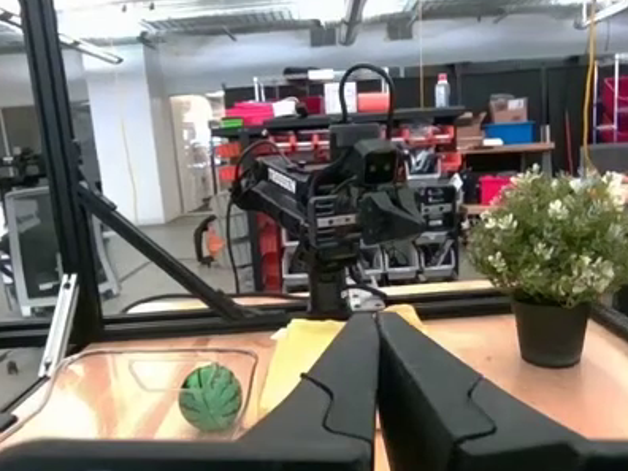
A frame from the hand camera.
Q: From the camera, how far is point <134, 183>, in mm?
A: approx. 4961 millimetres
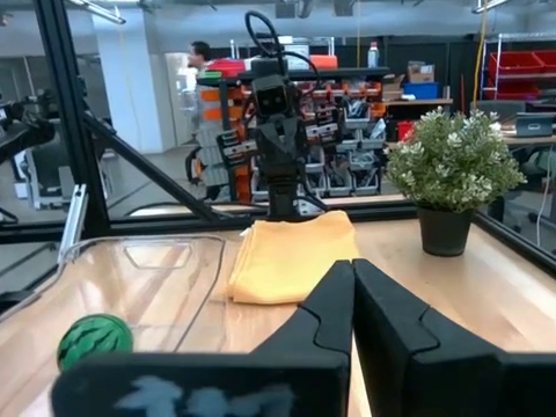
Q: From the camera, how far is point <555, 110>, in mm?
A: approx. 3131 millimetres
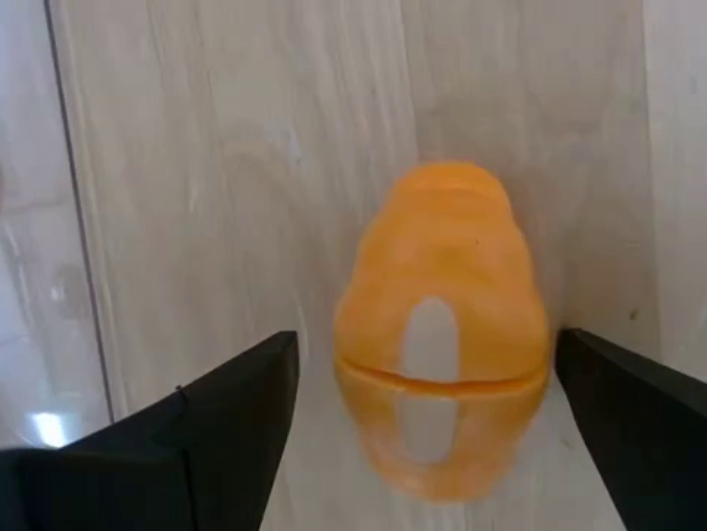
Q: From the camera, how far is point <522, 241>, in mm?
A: approx. 84 millimetres
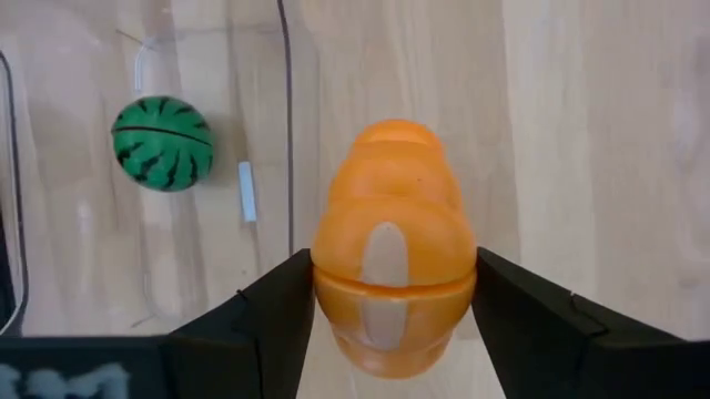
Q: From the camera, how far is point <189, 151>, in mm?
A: approx. 221 millimetres
